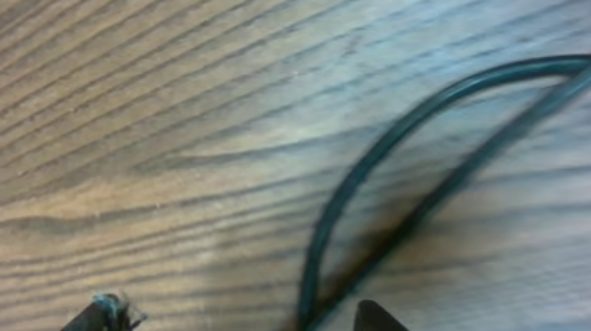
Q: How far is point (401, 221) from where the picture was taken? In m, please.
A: 0.140 m
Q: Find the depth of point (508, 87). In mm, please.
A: 135 mm
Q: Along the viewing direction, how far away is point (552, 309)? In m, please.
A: 0.132 m
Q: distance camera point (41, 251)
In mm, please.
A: 165 mm
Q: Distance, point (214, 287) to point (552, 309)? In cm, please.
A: 9.4 cm
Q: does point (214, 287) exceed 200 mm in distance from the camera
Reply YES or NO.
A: NO
